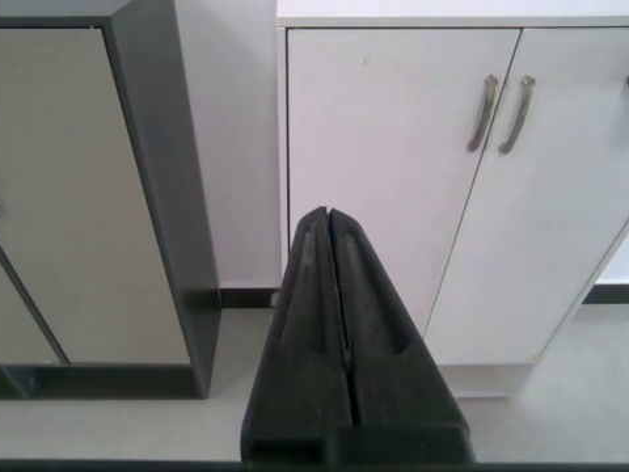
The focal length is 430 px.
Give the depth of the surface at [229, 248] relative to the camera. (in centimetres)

Around 99.5 cm

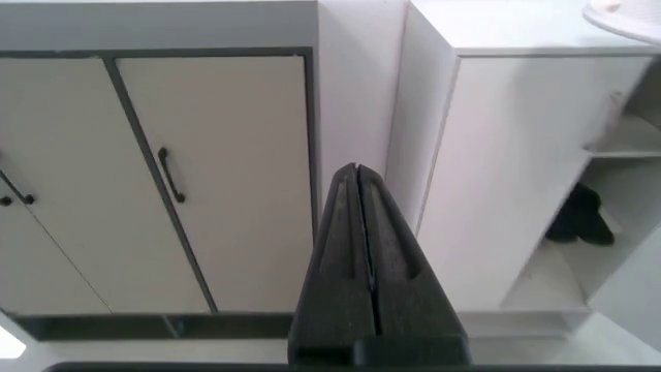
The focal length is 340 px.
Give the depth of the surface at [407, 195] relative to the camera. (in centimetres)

Around 65.3 cm

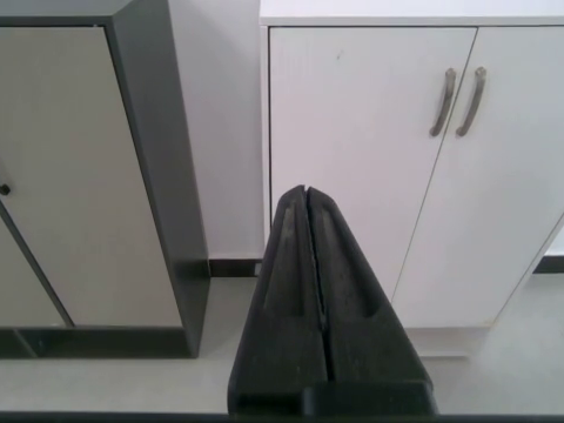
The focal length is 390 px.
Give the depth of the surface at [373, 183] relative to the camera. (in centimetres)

Around 59.3 cm

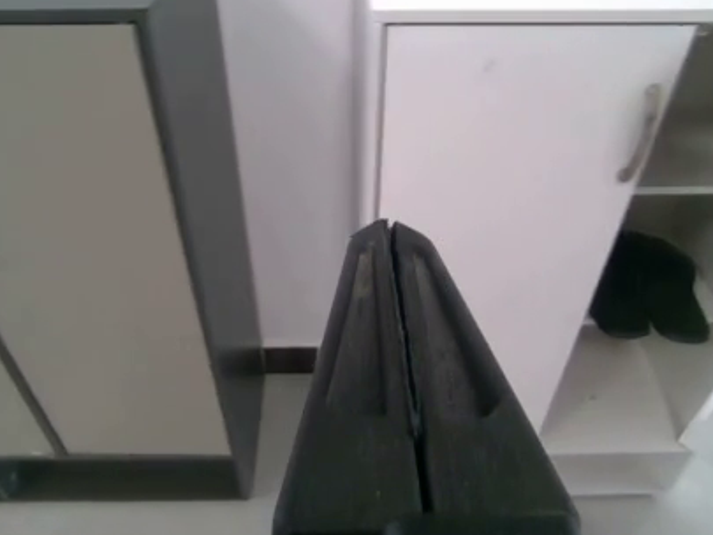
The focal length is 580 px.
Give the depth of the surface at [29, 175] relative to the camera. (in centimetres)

Around 50.8 cm

